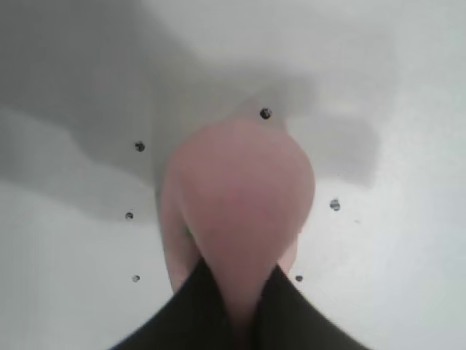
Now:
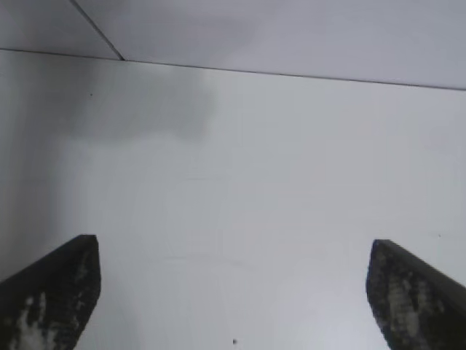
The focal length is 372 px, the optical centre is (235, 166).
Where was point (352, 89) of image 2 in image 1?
out of view
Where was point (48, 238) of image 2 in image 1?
out of view
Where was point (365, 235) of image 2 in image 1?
out of view
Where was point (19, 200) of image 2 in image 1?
out of view
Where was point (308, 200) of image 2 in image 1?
out of view
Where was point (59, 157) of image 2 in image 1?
out of view
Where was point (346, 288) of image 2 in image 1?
out of view
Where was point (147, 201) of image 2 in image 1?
out of view
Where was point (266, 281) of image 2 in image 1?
out of view
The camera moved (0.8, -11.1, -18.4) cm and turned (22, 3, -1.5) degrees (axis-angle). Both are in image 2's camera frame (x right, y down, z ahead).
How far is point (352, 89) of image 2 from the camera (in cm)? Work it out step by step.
Match in image 1: out of view, so can't triangulate
Depth ~ 33.6 cm
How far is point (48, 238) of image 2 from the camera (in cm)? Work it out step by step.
Match in image 1: out of view, so can't triangulate
Depth ~ 32.2 cm
